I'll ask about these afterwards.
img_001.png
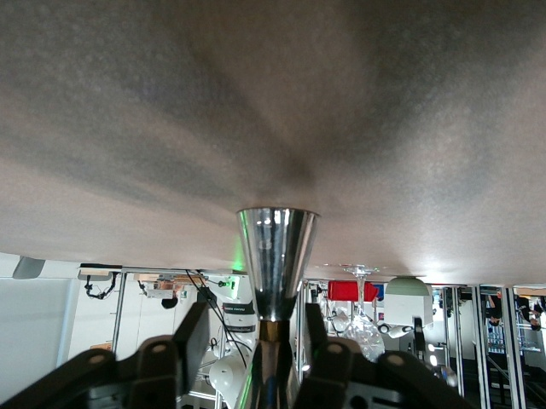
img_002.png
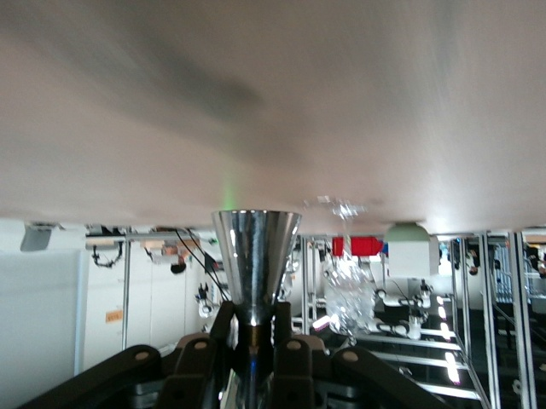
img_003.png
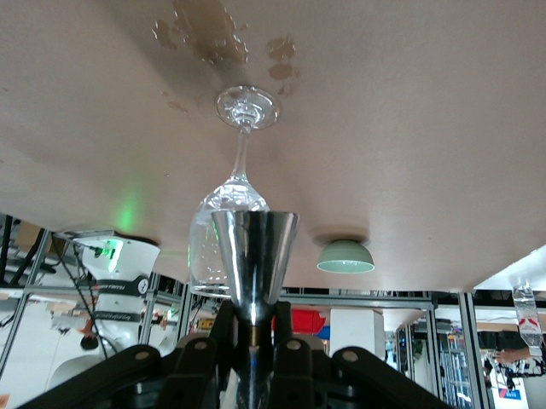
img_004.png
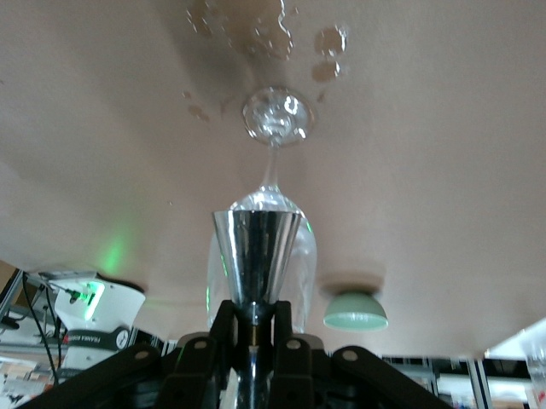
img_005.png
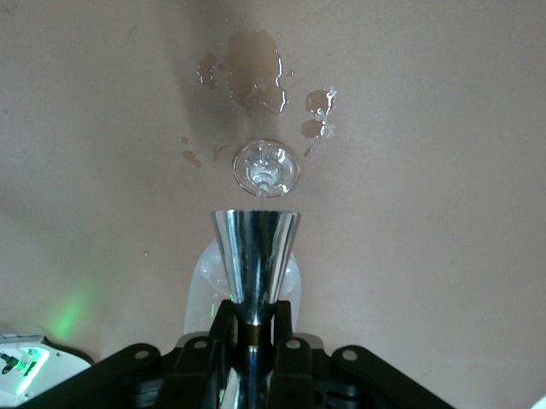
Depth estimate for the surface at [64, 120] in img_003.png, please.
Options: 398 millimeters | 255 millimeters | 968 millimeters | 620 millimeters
398 millimeters

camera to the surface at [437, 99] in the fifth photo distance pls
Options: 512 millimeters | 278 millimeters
278 millimeters

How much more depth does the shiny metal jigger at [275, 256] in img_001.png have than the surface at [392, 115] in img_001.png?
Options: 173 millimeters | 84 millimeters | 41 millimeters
84 millimeters

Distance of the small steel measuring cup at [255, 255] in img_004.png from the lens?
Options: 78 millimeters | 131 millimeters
131 millimeters

